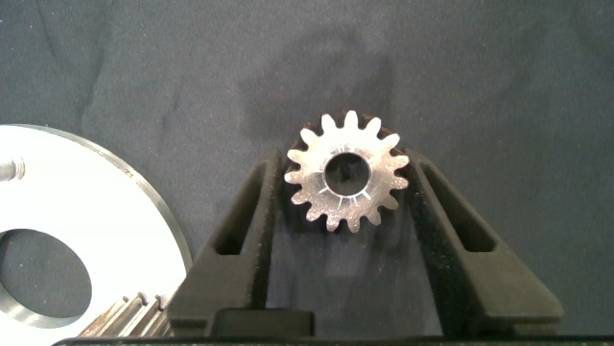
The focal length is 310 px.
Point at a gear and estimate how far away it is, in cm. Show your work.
Location: (348, 148)
Opposite edges: (325, 213), (373, 118)
Size in pixels = √((373 - 325)² + (213 - 118)²) = 106 px
Physical size ≈ 3.8 cm
Depth = focal length · physical size / size in pixels = 310 · 3.8 / 106 = 11.1 cm
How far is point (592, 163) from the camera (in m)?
0.125
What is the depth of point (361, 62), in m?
0.119
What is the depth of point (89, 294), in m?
0.148
